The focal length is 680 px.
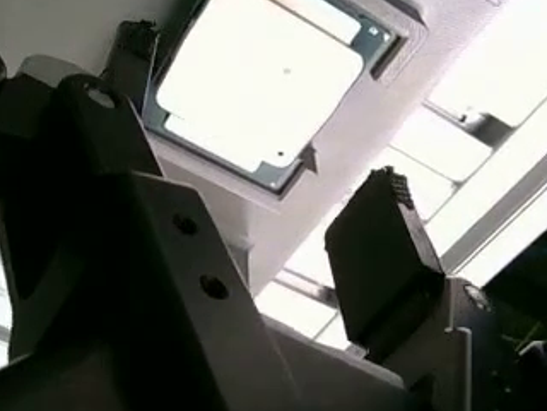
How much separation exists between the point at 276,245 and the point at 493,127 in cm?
7.5

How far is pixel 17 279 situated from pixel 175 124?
87 millimetres

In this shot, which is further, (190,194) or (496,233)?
(496,233)

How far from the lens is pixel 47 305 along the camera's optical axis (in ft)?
0.32

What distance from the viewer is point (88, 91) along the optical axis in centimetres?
11.3

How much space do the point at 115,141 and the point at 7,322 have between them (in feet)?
0.57

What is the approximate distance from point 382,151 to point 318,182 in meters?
0.02

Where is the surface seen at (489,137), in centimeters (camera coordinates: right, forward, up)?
(6.5, 21.5, 2.0)

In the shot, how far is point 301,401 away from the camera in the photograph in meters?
0.07

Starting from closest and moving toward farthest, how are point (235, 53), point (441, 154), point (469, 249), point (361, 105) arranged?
point (235, 53) → point (361, 105) → point (441, 154) → point (469, 249)

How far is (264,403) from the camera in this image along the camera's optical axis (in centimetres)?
7.1

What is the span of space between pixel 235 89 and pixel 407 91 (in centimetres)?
5.1

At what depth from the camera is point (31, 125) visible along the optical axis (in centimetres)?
10.7

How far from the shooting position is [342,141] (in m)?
0.20

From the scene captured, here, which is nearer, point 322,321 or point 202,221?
point 202,221

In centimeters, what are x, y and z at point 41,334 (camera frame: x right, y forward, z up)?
(-3.4, 9.6, -1.9)

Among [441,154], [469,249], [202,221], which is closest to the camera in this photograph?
[202,221]

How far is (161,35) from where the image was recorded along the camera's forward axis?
18.0 cm

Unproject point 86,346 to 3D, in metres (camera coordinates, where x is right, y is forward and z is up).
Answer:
(-0.022, 0.076, -0.016)

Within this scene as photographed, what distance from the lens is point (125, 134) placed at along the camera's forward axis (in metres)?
0.11

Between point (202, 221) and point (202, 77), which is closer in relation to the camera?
point (202, 221)

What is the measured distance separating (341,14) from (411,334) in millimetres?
81

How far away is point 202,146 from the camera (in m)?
0.19
